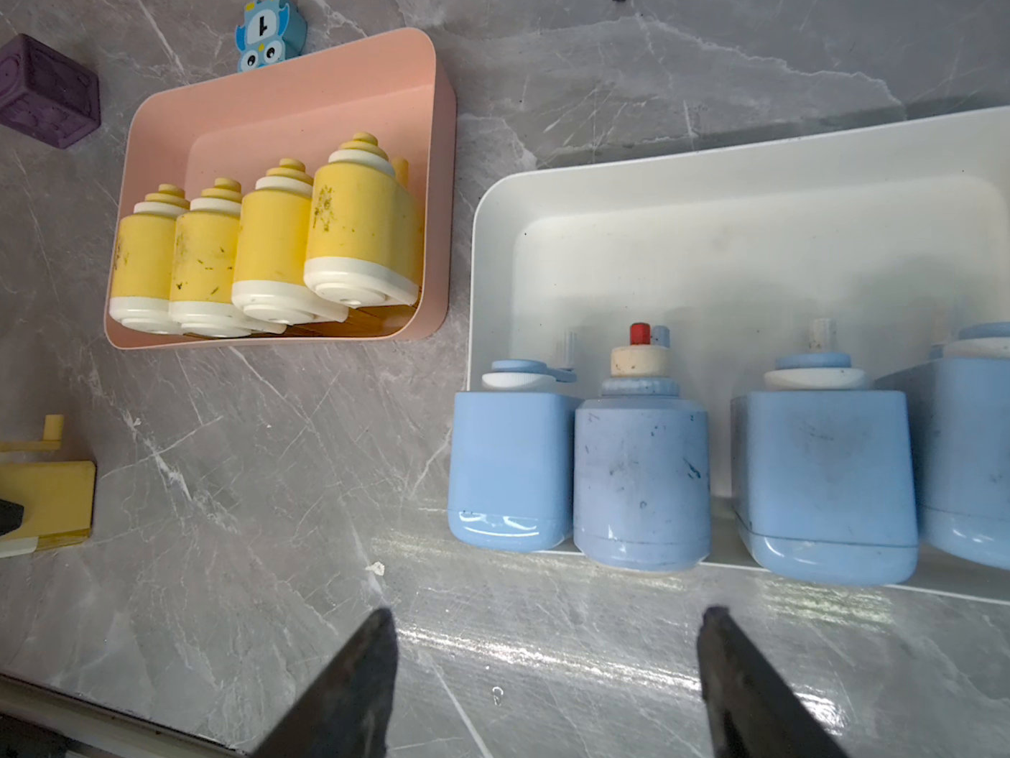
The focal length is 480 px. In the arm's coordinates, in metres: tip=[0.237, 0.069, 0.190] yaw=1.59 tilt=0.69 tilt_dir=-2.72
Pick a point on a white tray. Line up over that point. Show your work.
White tray: pixel (867, 227)
Spot straight below the gripper: (623, 546)
Offset right in the picture ~ 0.112 m
Offset up in the picture ~ 0.138 m
Picture right, in the arm's axes = (cos(yaw), sin(yaw)) = (cos(1.59), sin(1.59)) = (-0.019, 1.000)
Picture up, in the arm's axes = (-sin(yaw), cos(yaw)) = (-1.000, -0.019)
Move = offset right * picture right + offset up * picture up = 0.112 * (-0.019, 1.000) + 0.138 * (-1.000, -0.019) = (-0.140, 0.109) m
Goal = tip + move = (0.237, 0.069) + (-0.140, 0.109) = (0.097, 0.178) m
Distance to move = sqrt((-0.140)**2 + 0.109**2) = 0.177 m
Lined up to begin with (within 0.02 m)? 0.177 >= 0.02, so no
